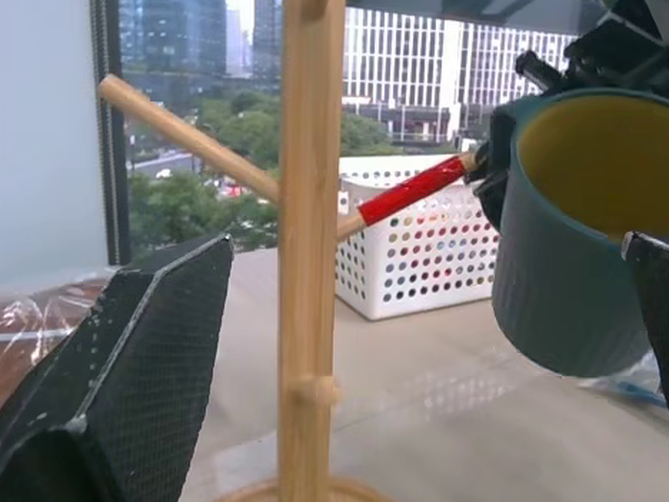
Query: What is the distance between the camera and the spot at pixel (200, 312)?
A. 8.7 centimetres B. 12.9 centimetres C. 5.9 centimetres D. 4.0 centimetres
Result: A
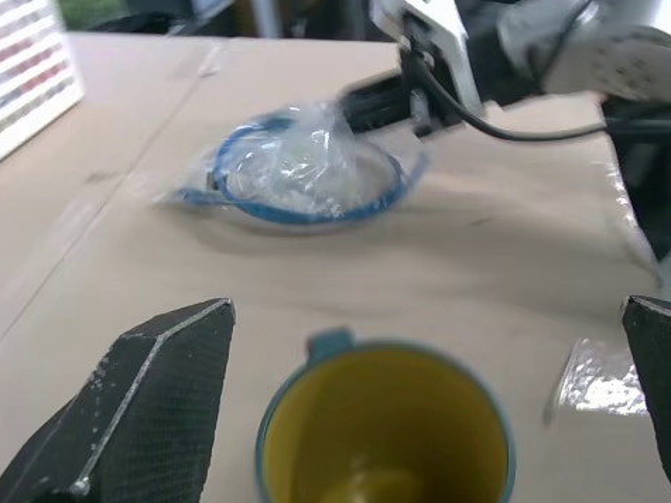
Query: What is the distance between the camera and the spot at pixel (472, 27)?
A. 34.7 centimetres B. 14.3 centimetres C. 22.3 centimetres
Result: A
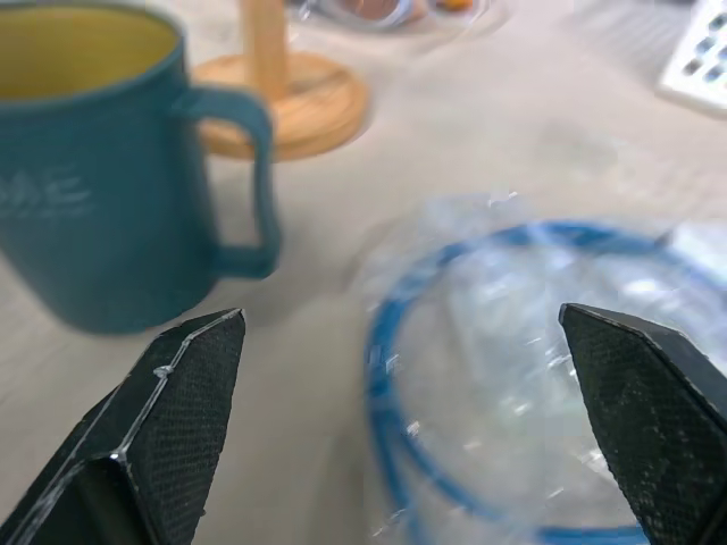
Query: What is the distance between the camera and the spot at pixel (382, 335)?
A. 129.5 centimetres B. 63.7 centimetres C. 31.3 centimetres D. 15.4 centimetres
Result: D
